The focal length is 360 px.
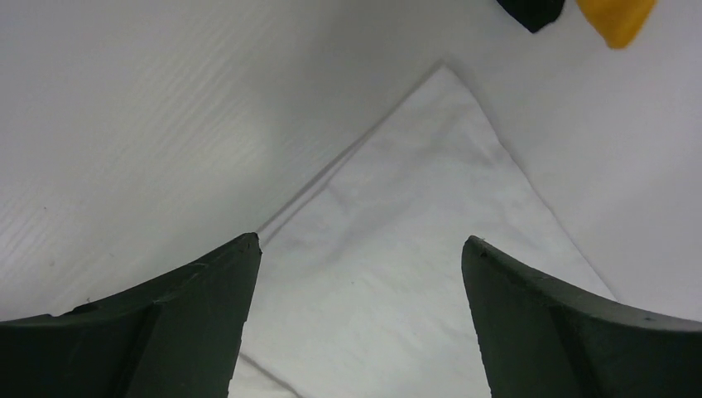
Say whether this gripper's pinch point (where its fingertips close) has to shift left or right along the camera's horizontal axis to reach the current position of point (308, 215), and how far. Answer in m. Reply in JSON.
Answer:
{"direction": "left", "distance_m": 0.031}

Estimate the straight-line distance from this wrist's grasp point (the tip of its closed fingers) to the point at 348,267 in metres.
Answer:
0.098

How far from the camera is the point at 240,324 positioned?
0.131 meters

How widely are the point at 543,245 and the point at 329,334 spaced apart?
16.4cm

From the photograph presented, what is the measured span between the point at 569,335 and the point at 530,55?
0.178 metres

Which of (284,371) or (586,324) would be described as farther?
(284,371)

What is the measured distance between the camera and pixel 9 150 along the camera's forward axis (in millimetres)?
204

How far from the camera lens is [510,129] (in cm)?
21.6

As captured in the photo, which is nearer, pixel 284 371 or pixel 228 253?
pixel 228 253

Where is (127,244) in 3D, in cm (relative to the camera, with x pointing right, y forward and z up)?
(-14.8, 22.9, -2.9)

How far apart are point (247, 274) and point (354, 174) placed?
103 millimetres

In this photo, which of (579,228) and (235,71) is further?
(579,228)

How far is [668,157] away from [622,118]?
1.80 inches

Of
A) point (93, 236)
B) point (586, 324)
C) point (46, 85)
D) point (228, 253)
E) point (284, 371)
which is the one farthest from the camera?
point (284, 371)

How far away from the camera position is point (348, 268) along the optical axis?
243mm

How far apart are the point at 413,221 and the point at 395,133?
2.34 inches

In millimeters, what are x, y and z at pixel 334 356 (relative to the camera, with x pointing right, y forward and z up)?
(-17, 270, -119)

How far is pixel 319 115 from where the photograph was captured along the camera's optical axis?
0.678ft

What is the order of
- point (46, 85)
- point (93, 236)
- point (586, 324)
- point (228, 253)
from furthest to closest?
point (93, 236) > point (46, 85) > point (228, 253) > point (586, 324)

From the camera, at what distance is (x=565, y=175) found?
22.8 cm

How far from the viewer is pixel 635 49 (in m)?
0.203

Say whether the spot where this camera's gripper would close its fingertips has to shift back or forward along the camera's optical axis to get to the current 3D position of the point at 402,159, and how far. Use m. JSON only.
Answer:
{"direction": "forward", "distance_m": 0.069}

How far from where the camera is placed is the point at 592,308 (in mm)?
76

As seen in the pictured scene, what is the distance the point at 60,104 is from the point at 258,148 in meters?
0.110

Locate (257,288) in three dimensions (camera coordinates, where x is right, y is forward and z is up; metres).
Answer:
(-0.068, 0.245, -0.061)

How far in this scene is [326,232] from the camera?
0.233 metres

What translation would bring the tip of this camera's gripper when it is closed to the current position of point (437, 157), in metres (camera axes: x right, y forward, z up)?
(0.049, 0.070, 0.045)
